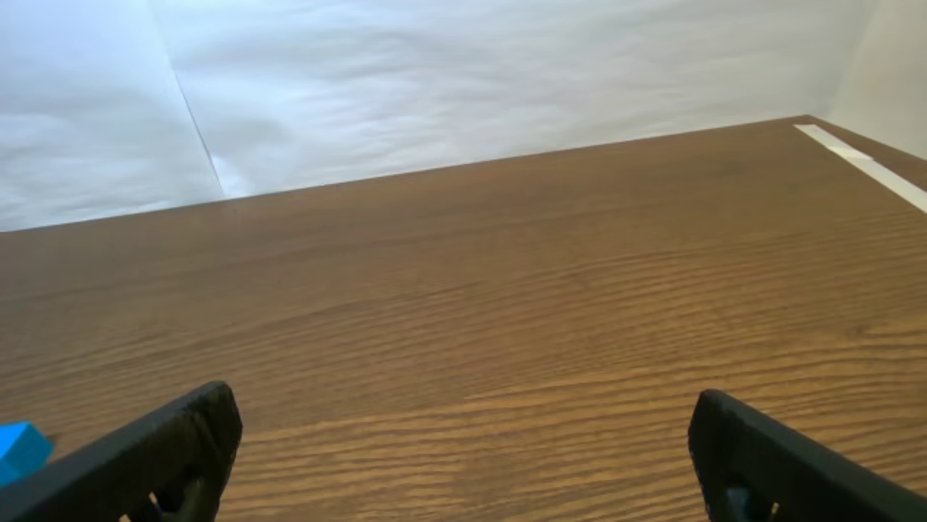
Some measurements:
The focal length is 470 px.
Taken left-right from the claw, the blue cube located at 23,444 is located 274 mm to the left.
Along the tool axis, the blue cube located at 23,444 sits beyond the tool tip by 92 mm.
